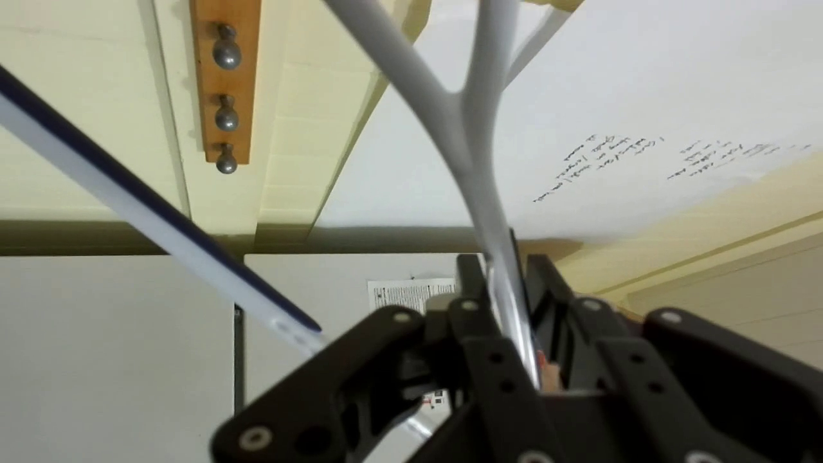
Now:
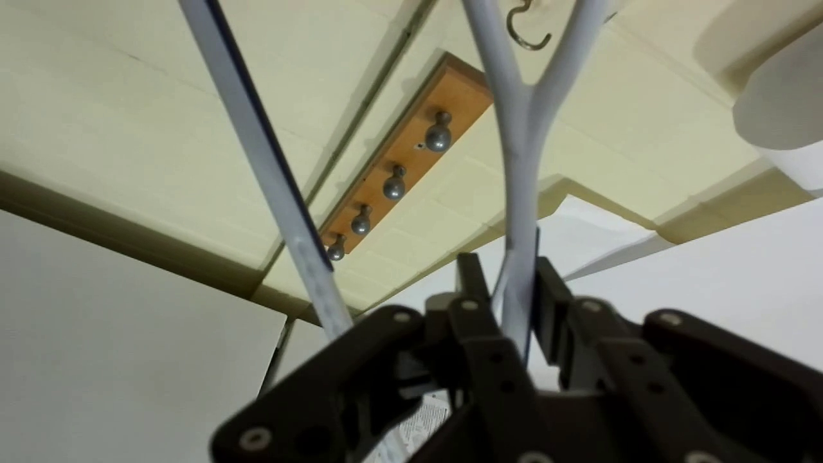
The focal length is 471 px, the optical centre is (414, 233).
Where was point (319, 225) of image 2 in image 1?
[199, 143]
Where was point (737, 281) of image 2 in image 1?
[655, 35]
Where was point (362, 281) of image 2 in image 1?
[287, 191]
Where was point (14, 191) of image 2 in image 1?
out of view
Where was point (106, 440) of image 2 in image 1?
[95, 434]
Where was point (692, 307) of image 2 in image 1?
[621, 87]
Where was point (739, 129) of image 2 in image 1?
out of view
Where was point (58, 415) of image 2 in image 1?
[33, 430]
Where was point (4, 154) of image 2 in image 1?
out of view
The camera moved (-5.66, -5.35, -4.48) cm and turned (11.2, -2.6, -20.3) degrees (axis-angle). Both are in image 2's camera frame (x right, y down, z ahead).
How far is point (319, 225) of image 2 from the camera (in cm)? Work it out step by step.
Same point in image 1: (199, 143)
Lens distortion: small
Corrected for the turn = (199, 143) rotated by (-11.2, 2.6, 20.3) degrees = (257, 173)
Parallax in x = 257 - 319 = -62 px
Pixels from centre = 257 - 414 = -157 px
Depth = (focal length × move right - pixels from centre × move ahead) / parallax = (471 × (-5.66) - (-157) × (-4.48)) / (-62) = (-2665.86 - 703.36) / (-62) = -3369.22 / (-62) = 54.3 cm
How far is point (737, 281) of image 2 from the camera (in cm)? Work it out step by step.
Same point in image 1: (655, 35)
Lens distortion: small
Corrected for the turn = (655, 35) rotated by (-11.2, 2.6, 20.3) degrees = (709, 226)
Parallax in y = 226 - 281 = -55 px
Pixels from centre = 226 - 233 = -7 px
Depth = (focal length × move down - pixels from centre × move ahead) / parallax = (471 × (-5.35) - (-7) × (-4.48)) / (-55) = (-2519.85 - 31.36) / (-55) = -2551.21 / (-55) = 46.4 cm
